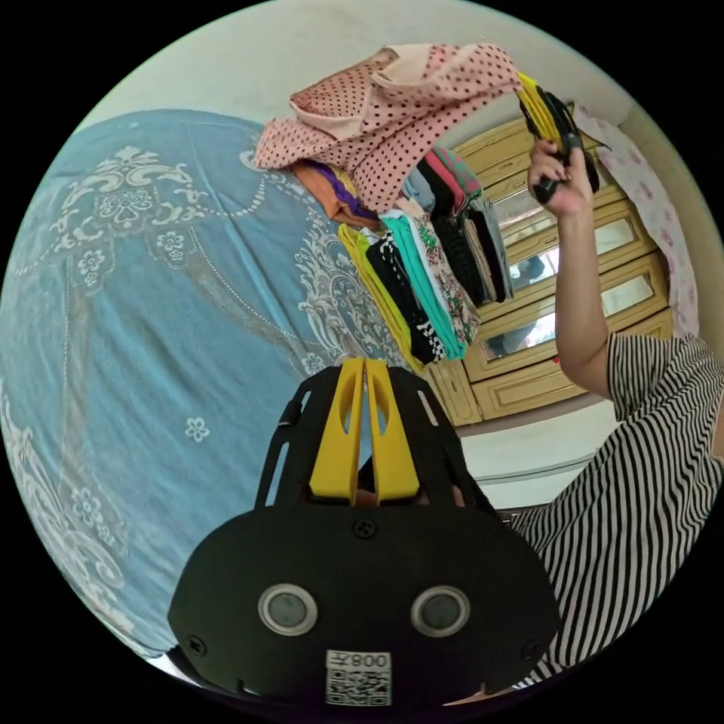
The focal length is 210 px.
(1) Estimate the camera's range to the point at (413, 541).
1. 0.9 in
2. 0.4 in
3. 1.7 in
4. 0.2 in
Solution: 3
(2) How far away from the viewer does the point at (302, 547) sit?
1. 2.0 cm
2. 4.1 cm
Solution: 2
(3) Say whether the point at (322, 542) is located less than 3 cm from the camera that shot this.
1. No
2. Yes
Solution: 1
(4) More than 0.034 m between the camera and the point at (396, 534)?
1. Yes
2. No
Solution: 1
